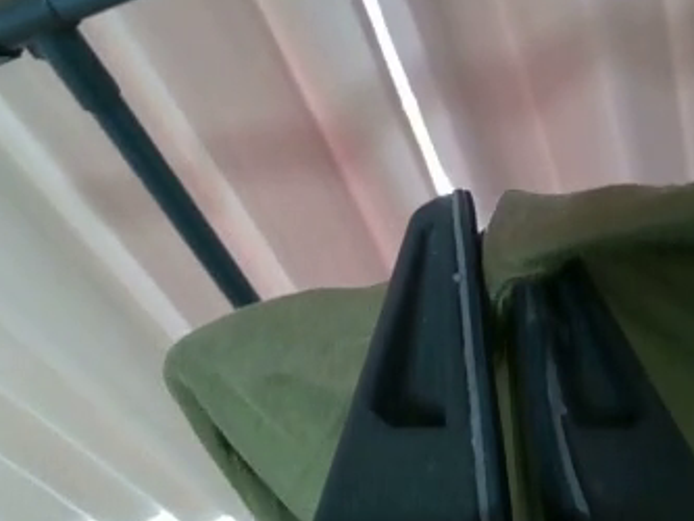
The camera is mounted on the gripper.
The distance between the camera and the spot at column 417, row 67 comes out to 0.659 meters.
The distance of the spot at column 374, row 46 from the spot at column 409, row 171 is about 0.148 meters.
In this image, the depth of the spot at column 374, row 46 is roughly 0.653 meters.
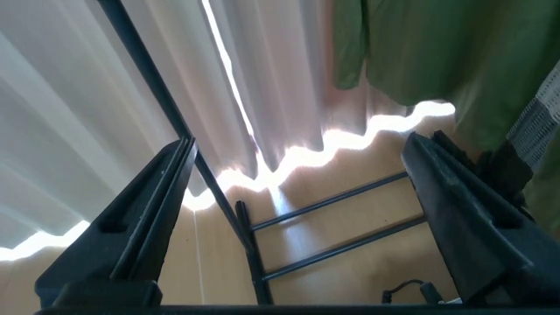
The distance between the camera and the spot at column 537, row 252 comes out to 0.093 meters.
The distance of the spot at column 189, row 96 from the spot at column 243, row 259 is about 0.498 meters.
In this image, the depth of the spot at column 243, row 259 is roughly 0.861 meters.
